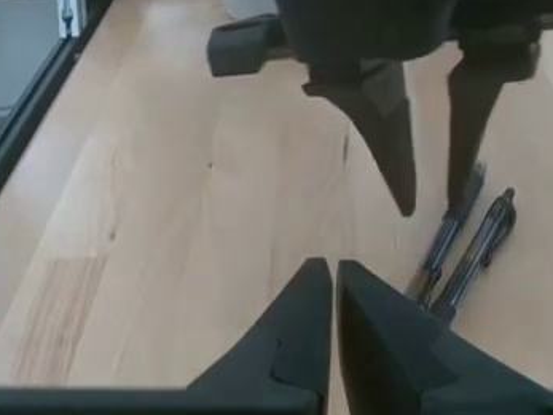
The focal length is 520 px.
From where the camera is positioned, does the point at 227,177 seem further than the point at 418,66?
No

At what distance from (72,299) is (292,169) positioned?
149 millimetres

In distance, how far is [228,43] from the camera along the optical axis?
0.232 metres

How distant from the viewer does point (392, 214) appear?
0.291 metres

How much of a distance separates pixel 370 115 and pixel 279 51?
5.0 centimetres

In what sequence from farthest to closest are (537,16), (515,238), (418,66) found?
1. (418,66)
2. (515,238)
3. (537,16)

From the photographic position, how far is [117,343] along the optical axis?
25.8 cm

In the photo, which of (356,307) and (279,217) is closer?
(356,307)

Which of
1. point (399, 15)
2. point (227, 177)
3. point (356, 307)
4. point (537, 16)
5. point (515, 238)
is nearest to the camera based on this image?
point (356, 307)

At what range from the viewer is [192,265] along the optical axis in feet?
0.936

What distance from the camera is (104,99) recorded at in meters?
0.412

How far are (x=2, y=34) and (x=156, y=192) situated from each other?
2.509 m

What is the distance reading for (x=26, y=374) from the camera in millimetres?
253

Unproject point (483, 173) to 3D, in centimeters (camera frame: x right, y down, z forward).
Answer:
(12.3, -2.0, 30.1)

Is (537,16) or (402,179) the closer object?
(537,16)

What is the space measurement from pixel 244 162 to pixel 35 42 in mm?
2309

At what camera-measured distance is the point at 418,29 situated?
0.500 ft

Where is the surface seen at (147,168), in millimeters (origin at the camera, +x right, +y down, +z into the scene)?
(-87, -26, 348)

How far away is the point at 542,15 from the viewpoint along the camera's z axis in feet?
0.609

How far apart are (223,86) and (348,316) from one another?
33.4 centimetres

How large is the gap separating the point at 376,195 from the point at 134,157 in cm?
16.9

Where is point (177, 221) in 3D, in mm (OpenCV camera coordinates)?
(-59, 8, 311)

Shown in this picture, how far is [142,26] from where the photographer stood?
0.492m
